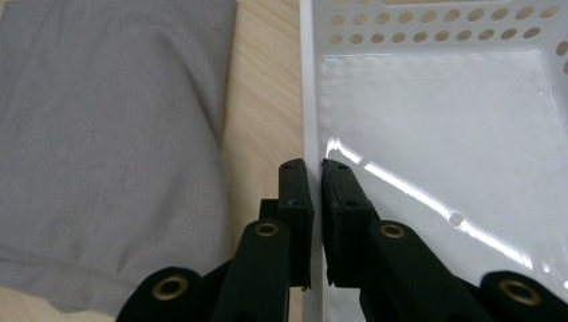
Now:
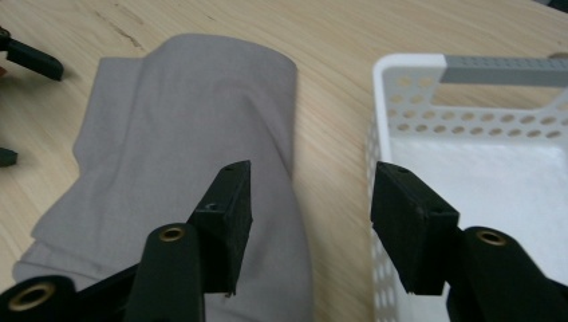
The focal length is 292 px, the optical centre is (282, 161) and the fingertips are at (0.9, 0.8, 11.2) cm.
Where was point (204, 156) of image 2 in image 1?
[102, 105]
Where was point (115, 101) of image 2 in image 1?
[12, 47]
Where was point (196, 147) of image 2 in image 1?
[94, 95]
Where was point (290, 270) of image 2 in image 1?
[200, 232]
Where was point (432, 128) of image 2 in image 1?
[389, 37]
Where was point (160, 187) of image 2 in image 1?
[47, 144]
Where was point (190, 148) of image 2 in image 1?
[87, 97]
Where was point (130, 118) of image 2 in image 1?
[22, 67]
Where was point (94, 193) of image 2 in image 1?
out of view
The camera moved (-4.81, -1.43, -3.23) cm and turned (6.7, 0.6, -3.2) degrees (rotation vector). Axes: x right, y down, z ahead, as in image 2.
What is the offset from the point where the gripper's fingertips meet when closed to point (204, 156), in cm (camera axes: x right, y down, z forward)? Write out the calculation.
Match in image 1: (102, 105)
Lens distortion: small
Without the rotation = (102, 105) rotated by (-6.7, -0.6, 3.2) degrees = (103, 130)
Parallax in x = 103 - 204 = -101 px
Pixels from centre = 103 - 282 = -179 px
Depth = (focal length · move right - pixels from centre · move ahead) / parallax = (292 · (-4.81) - (-179) · (-3.23)) / (-101) = (-1404.52 - 578.17) / (-101) = -1982.69 / (-101) = 19.6 cm
Right of the camera = (x - centre x) · depth / focal length = (204 - 282) · 19.6 / 292 = -5.2 cm
Down from the camera = (y - centre y) · depth / focal length = (156 - 161) · 19.6 / 292 = -0.3 cm
From the fingertips = (right, down, depth) - fingertips = (-5.2, -0.3, 19.6) - (0.9, 0.8, 11.2) = (-6.1, -1.1, 8.4) cm
Would the fingertips close on that exact spot? no
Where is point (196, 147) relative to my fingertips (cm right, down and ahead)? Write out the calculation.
Match in image 1: (94, 95)
Lens distortion: small
Without the rotation = (94, 95) rotated by (-6.7, -0.6, 3.2) degrees = (97, 120)
Parallax in x = 97 - 196 = -99 px
Pixels from centre = 97 - 282 = -185 px
Depth = (focal length · move right - pixels from centre · move ahead) / parallax = (292 · (-4.81) - (-185) · (-3.23)) / (-99) = (-1404.52 - 597.55) / (-99) = -2002.07 / (-99) = 20.2 cm
Right of the camera = (x - centre x) · depth / focal length = (196 - 282) · 20.2 / 292 = -5.9 cm
Down from the camera = (y - centre y) · depth / focal length = (147 - 161) · 20.2 / 292 = -1.0 cm
From the fingertips = (right, down, depth) - fingertips = (-5.9, -1.0, 20.2) - (0.9, 0.8, 11.2) = (-6.8, -1.8, 9.0) cm
Would the fingertips close on that exact spot? no
